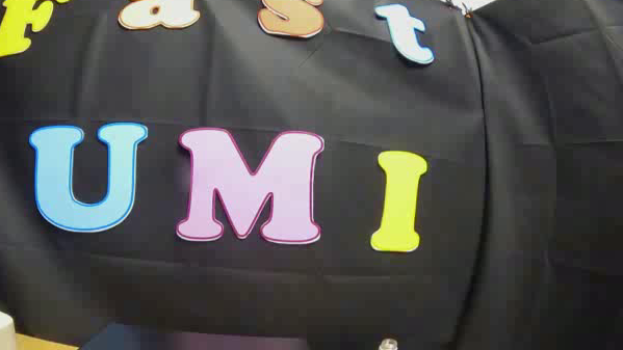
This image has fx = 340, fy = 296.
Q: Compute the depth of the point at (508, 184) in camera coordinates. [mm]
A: 1023 mm from the camera.
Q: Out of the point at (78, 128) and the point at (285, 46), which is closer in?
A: Going with the point at (78, 128).
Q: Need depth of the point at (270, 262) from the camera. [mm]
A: The camera is 813 mm from the point at (270, 262).
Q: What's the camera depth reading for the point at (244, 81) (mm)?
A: Maybe 880 mm.
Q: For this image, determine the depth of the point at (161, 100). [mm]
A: That's 807 mm.
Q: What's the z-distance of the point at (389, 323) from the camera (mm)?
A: Approximately 884 mm.
